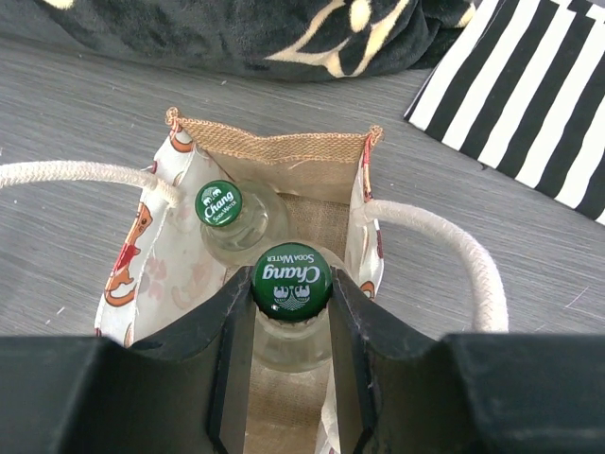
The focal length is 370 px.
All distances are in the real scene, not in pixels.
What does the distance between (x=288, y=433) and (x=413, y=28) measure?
1.265 ft

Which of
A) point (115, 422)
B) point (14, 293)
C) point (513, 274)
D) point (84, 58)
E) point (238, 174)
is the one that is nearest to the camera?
point (115, 422)

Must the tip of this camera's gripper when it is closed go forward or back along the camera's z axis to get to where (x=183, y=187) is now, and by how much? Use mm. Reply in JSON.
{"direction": "forward", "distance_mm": 109}

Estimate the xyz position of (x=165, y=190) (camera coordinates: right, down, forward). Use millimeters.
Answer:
(-83, -26, 235)

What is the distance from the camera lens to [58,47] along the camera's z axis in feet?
1.449

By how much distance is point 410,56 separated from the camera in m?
0.356

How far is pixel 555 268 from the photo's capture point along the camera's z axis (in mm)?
332

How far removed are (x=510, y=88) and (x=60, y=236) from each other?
1.600 ft

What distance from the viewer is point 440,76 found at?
366mm

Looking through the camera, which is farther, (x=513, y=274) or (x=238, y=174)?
(x=513, y=274)

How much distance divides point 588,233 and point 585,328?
8.5cm

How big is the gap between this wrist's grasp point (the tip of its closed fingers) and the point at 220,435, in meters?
0.075

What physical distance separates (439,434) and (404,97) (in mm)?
385

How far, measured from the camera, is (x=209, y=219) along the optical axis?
20.1 centimetres

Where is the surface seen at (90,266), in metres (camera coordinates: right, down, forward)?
(-0.216, 0.036, 0.384)

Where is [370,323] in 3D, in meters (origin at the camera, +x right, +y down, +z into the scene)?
(0.017, 0.022, 0.089)

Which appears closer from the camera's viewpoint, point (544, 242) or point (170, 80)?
point (544, 242)

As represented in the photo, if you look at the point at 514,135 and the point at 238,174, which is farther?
the point at 514,135

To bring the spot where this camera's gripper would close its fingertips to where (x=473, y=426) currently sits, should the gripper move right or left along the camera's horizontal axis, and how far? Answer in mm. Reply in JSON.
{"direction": "right", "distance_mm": 18}

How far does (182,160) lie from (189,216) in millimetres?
47

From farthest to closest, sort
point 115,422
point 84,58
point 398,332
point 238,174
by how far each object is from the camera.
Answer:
point 84,58, point 238,174, point 398,332, point 115,422

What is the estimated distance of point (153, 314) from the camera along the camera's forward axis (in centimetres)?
26.8

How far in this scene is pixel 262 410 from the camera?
0.334m

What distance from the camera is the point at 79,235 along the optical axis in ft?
1.286

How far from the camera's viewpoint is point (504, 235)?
1.124ft

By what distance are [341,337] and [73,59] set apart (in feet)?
1.618

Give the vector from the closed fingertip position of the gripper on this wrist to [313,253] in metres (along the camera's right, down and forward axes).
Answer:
(0.008, -0.010, -0.018)
